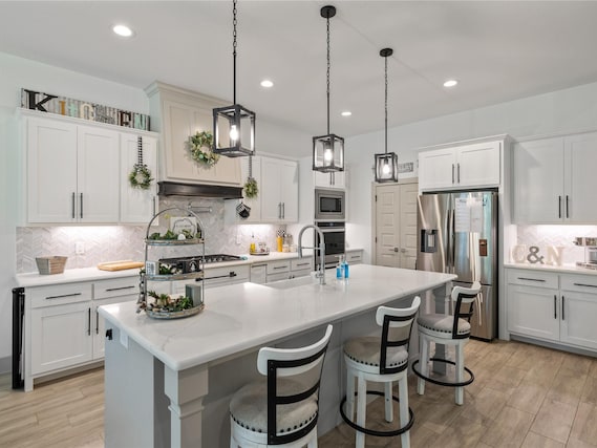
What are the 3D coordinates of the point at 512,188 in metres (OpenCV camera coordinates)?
(2.74, -0.46, 4.21)

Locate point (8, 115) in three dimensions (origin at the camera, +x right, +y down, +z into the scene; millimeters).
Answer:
(-2820, -1053, 3242)

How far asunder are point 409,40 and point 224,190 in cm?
266

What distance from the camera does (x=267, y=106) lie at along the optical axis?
15.1ft

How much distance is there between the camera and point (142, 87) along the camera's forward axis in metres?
3.91

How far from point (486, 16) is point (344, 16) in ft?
3.66

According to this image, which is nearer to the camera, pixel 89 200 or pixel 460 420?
pixel 460 420

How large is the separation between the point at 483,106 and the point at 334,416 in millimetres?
4466

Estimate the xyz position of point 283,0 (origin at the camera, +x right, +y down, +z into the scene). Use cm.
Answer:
(-11, -162, 240)

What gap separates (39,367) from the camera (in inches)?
115

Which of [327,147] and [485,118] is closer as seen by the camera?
[327,147]

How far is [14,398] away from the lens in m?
2.78

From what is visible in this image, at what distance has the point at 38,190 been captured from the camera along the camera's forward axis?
3.09 metres

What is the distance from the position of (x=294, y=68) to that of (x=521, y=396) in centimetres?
369

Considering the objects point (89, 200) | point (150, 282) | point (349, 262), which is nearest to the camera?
point (150, 282)

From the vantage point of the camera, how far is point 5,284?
3228mm

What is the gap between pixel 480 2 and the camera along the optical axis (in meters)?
2.43

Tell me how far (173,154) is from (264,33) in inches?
70.8

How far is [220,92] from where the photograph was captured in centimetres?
407

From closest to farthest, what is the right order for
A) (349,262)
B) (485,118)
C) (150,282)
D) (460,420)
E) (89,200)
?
(150,282)
(460,420)
(89,200)
(485,118)
(349,262)

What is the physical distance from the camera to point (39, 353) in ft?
9.58

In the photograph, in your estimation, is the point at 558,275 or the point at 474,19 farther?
the point at 558,275

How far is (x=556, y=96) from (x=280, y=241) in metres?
4.13
